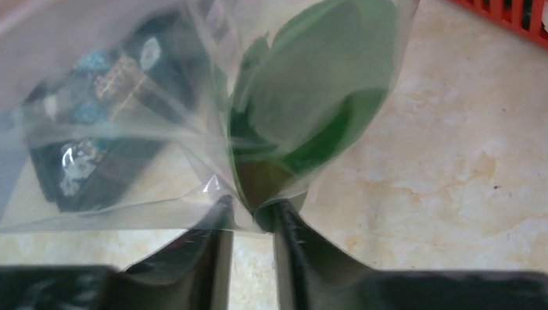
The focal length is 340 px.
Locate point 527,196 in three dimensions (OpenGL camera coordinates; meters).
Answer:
(0.171, -0.028, -0.232)

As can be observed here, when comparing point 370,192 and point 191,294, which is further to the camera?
point 370,192

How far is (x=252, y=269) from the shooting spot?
305 millimetres

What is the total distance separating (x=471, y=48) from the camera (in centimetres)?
28.6

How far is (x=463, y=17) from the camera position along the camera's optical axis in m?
0.300

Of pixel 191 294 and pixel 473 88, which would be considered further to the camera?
pixel 473 88

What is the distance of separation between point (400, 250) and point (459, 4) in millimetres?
214

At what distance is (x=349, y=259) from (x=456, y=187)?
0.679 feet

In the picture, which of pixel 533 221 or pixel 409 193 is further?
pixel 409 193

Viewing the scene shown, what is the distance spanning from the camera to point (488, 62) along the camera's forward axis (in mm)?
276

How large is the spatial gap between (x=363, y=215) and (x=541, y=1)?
0.608 ft

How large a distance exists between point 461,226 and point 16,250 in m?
0.585

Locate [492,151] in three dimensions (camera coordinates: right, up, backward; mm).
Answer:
(161, 2, -252)

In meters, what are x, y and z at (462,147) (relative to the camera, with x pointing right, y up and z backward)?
(0.144, 0.005, -0.262)

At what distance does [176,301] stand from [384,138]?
10.54 inches

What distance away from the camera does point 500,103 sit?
0.261 metres

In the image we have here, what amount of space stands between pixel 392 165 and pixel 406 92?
6.8 centimetres

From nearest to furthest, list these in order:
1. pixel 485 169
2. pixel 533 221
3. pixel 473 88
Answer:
pixel 533 221, pixel 485 169, pixel 473 88

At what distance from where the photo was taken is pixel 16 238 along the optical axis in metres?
0.501

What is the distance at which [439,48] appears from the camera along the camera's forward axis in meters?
0.300

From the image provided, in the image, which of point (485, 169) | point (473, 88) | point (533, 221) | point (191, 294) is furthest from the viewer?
point (473, 88)

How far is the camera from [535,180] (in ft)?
0.765

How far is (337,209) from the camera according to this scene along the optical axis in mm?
289
